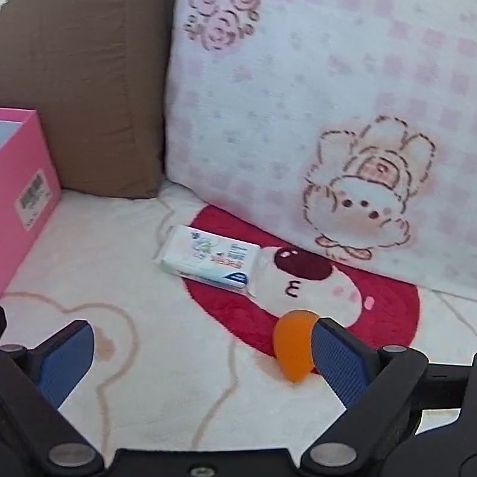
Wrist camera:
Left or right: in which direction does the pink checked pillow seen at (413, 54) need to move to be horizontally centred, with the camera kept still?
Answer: Left
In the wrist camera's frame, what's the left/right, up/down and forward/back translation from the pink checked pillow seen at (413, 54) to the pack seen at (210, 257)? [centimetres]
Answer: Left: 14.5 centimetres, then down: 15.0 centimetres, then forward: 10.0 centimetres
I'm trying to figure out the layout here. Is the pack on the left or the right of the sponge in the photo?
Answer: Left
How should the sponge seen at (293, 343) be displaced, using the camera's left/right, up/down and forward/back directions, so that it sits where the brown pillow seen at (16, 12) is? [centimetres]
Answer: Left: 23.7 centimetres, then up: 28.2 centimetres, then forward: 4.2 centimetres
